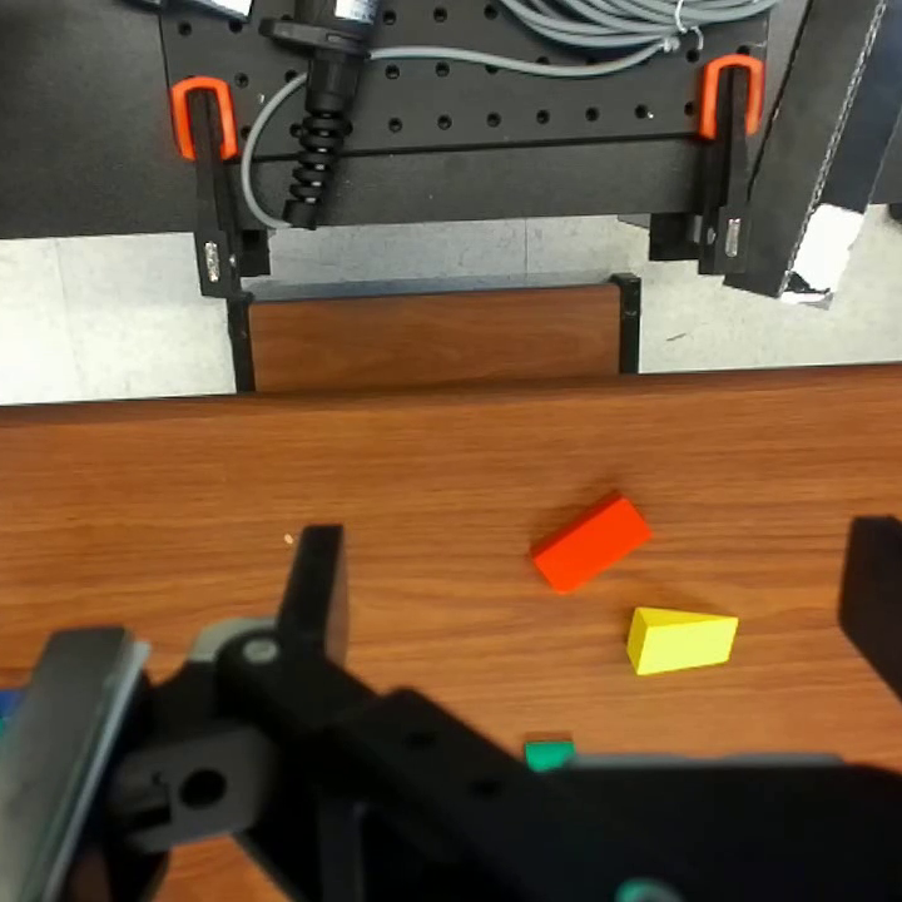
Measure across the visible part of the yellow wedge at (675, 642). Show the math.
True span ≈ 6.2 cm
Opposite edges: (627, 642), (733, 642)
Apparent span = 733 − 627 = 106 px
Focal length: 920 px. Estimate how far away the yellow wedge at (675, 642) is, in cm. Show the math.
Depth = focal length × true span / apparent span = 920 × 6.2 / 106 = 53.8 cm
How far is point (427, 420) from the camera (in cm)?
48.8
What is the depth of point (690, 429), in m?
0.49
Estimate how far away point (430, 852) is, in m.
0.08
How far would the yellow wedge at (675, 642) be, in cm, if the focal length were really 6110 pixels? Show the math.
Depth = focal length × true span / apparent span = 6110 × 6.2 / 106 = 357.4 cm
